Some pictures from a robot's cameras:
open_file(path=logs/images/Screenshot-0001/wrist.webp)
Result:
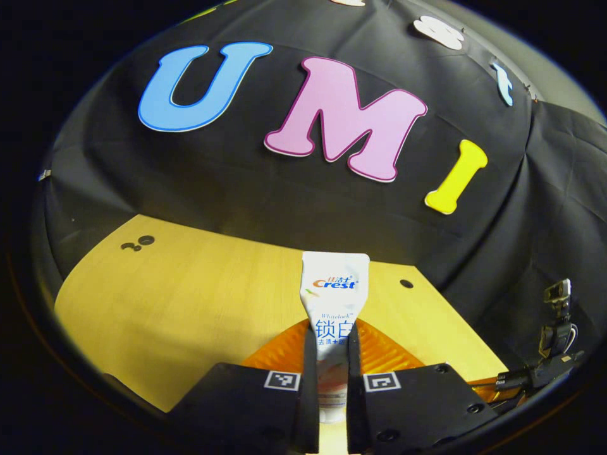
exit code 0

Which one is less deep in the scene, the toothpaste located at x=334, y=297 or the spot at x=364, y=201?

the toothpaste located at x=334, y=297

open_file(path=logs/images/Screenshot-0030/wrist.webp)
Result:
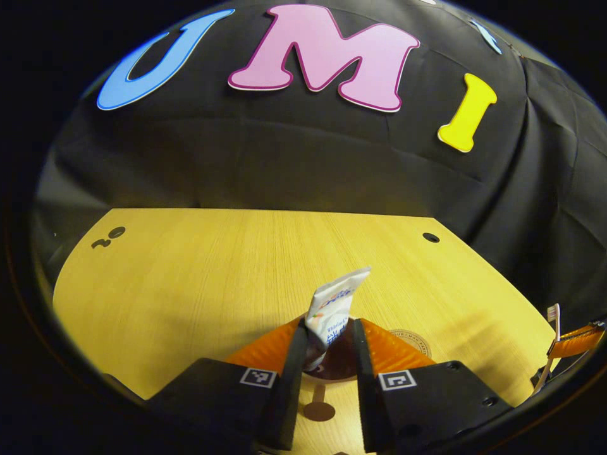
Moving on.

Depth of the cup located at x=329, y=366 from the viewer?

12.9 cm

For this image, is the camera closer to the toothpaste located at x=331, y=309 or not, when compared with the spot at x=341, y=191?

yep

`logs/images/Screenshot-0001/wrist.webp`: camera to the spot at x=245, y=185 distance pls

51.4 cm

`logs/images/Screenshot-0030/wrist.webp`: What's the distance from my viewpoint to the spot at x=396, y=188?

50.4 cm

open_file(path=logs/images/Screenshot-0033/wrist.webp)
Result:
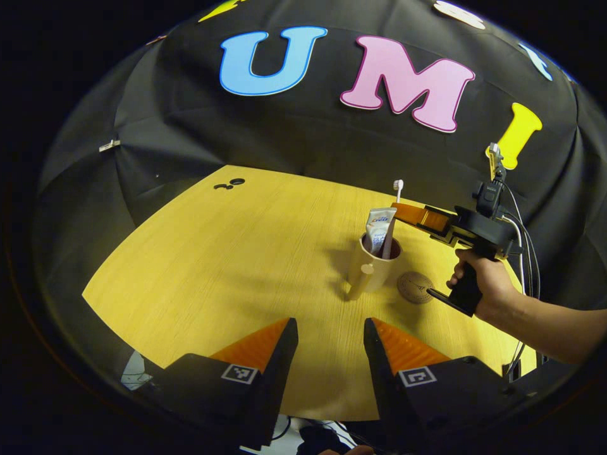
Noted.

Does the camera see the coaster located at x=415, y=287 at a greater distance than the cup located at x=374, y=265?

yep

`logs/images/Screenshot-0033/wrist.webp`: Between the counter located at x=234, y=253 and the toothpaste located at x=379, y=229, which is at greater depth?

the counter

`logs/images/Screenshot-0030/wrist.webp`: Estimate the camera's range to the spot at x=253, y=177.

44.7 cm

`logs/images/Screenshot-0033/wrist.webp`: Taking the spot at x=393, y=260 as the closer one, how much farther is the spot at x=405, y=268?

11.3 cm

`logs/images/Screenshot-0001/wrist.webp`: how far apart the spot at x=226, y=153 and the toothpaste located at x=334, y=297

46.7 cm

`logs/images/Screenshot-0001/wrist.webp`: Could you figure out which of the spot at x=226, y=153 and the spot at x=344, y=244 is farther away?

the spot at x=344, y=244

